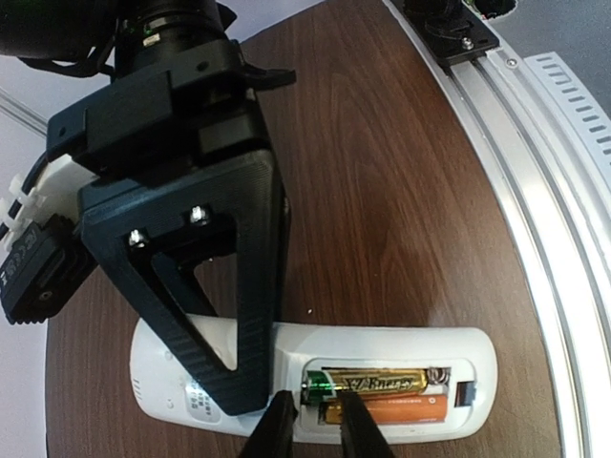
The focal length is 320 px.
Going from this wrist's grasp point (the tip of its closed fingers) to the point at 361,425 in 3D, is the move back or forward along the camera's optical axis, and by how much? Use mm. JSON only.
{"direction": "back", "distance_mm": 22}

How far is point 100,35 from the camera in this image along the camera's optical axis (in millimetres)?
96

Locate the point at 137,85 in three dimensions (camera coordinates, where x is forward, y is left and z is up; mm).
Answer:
(69, 46, 40)

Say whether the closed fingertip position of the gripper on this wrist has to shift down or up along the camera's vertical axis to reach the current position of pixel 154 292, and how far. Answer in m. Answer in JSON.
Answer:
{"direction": "up", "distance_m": 0.037}

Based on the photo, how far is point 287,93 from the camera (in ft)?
1.115

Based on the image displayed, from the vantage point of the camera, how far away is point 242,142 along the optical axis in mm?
82

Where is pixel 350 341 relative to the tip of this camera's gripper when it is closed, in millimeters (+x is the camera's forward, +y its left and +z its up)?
(13, -12, 18)

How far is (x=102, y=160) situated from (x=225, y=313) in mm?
216

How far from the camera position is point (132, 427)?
27.3cm

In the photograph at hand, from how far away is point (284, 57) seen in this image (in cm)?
37.4

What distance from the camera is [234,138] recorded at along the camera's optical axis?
0.082 metres

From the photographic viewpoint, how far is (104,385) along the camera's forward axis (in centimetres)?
31.6

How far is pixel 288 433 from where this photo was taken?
7.9 centimetres

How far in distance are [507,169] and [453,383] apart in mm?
174

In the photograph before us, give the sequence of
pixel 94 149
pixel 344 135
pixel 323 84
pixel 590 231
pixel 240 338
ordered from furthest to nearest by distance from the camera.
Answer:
pixel 323 84
pixel 344 135
pixel 590 231
pixel 240 338
pixel 94 149

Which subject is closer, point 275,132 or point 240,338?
point 240,338

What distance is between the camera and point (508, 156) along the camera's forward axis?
0.208 m

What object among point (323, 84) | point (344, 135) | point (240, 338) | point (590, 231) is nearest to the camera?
point (240, 338)

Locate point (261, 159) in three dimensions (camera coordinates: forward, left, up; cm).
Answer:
(8.4, 1.4, 2.1)

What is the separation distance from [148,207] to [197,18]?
0.082 metres

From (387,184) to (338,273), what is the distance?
0.079 m

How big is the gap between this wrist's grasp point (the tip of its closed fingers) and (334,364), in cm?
1.5

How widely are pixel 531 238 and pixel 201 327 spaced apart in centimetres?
20.4

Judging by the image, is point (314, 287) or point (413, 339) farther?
point (314, 287)

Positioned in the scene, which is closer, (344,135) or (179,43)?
(179,43)

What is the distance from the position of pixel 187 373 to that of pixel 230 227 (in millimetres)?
53

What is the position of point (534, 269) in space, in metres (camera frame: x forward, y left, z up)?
(0.176, -0.144, -0.020)
